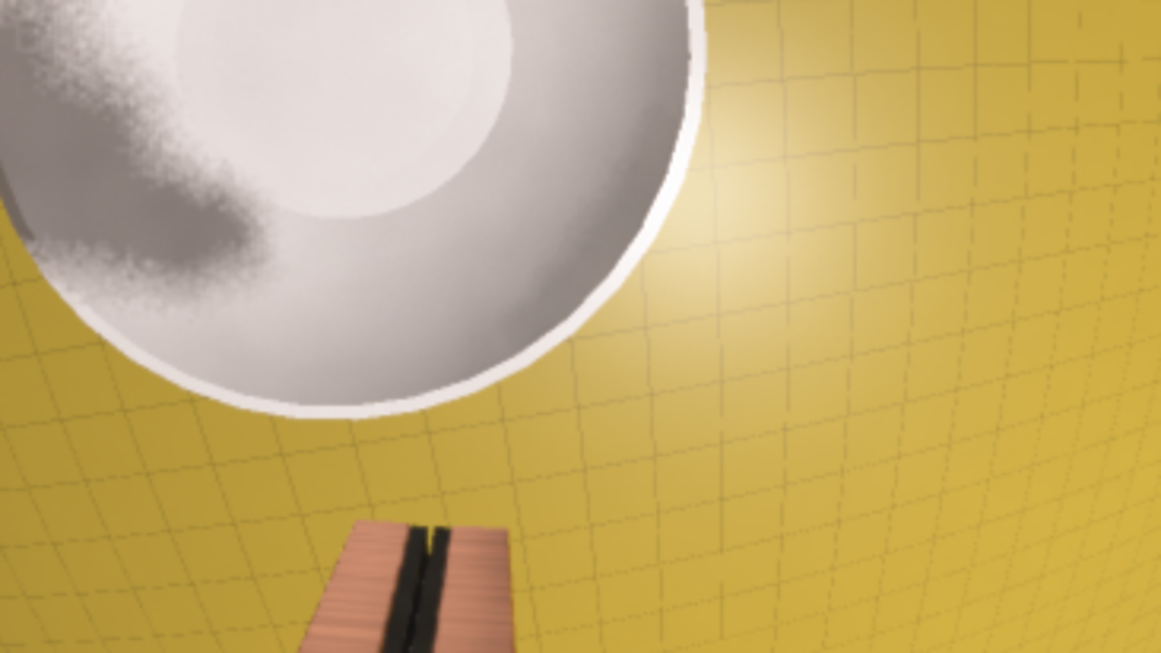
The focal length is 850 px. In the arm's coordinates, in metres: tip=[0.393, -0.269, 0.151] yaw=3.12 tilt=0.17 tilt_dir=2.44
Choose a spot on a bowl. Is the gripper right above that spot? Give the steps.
Bowl: at (341, 55)
Going straight down, the gripper lands at: (421, 350)
Error right in the picture ≈ -0.017 m
Error up in the picture ≈ 0.057 m
Picture right, in the arm's axes = (cos(yaw), sin(yaw)) = (cos(3.12), sin(3.12)) = (-1.000, 0.022)
Picture up, in the arm's axes = (-sin(yaw), cos(yaw)) = (-0.022, -1.000)
Move = error right · picture right + error up · picture up = -0.017 · (-1.000, 0.022) + 0.057 · (-0.022, -1.000) = (0.016, -0.057) m
New position = tip + move = (0.393, -0.269) + (0.016, -0.057) = (0.409, -0.326) m
Length of the move = √(0.016² + (-0.057)²) = 0.059 m
Lined up (within 0.02 m)? 0.059 ≥ 0.02, so no
